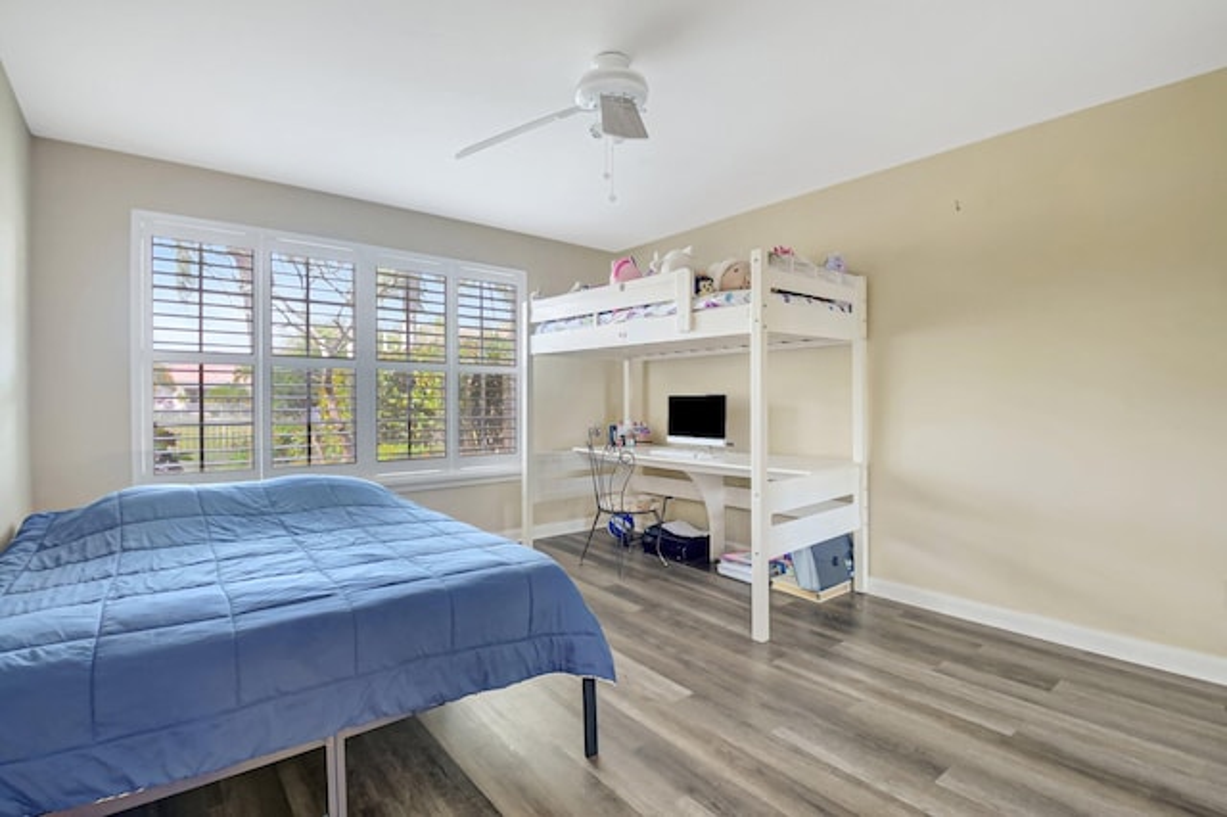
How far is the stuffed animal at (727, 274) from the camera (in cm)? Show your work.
Opposite edges: (709, 274), (750, 274)
True span ≈ 20.1 cm
Apparent span = 750 − 709 = 41 px
Focal length ≈ 600 px
Depth = focal length × true span ÷ apparent span = 600 × 20.1 ÷ 41 = 294.1 cm
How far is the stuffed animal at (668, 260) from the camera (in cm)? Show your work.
Opposite edges: (648, 266), (691, 257)
True span ≈ 24.0 cm
Apparent span = √((691 − 648)² + (266 − 257)²) = 44 px
Depth = focal length × true span ÷ apparent span = 600 × 24.0 ÷ 44 = 327.3 cm
